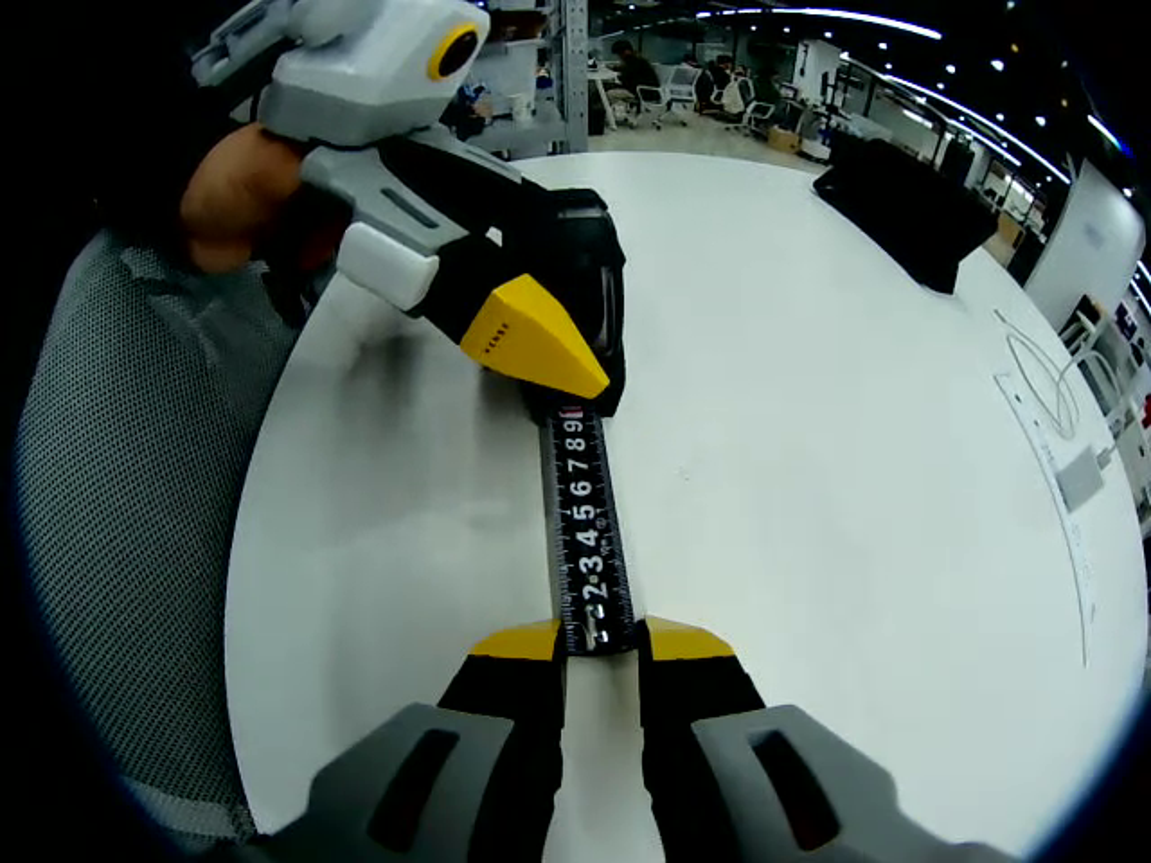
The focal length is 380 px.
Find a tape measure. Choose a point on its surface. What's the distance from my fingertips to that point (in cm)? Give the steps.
Where the fingertips would meet: at (602, 616), depth ~ 12.5 cm
Tape measure: at (588, 570), depth ~ 12.0 cm
Ahead = object depth - fingertip depth = 12.0 - 12.5 = -0.5 cm
Right of the fingertips ~ -0.5 cm
Down from the fingertips ~ -2.0 cm
Distance = sqrt(ahead**2 + right**2 + down**2) = sqrt((-0.5)**2 + (-0.5)**2 + (-2.0)**2) = 2.1 cm
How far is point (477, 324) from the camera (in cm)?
11.5
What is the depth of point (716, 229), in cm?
27.6
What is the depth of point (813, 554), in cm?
13.5
